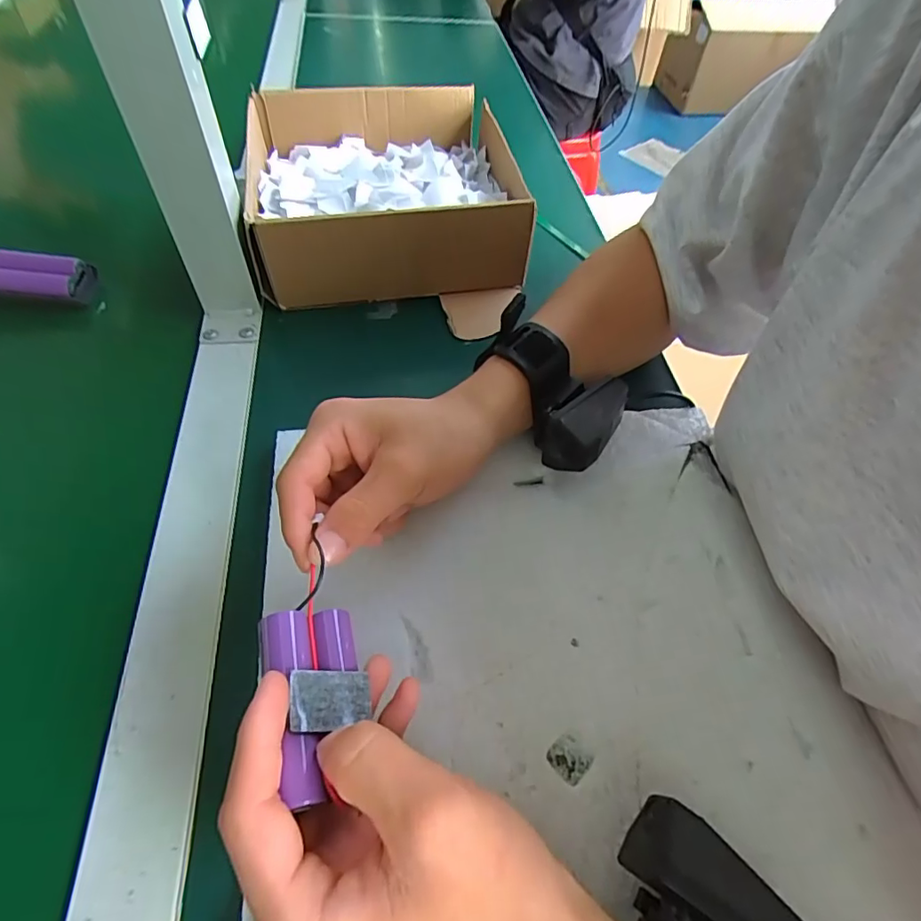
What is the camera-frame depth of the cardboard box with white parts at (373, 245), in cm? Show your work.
Edges: (244, 208), (537, 210)
Physical span across the view ≈ 24.8 cm
Span in pixels = √((537 - 244)² + (210 - 208)²) = 293 px
Focal length ≈ 520 px
Distance from the camera = focal length · physical span / span in pixels = 520 · 24.8 / 293 = 44.0 cm
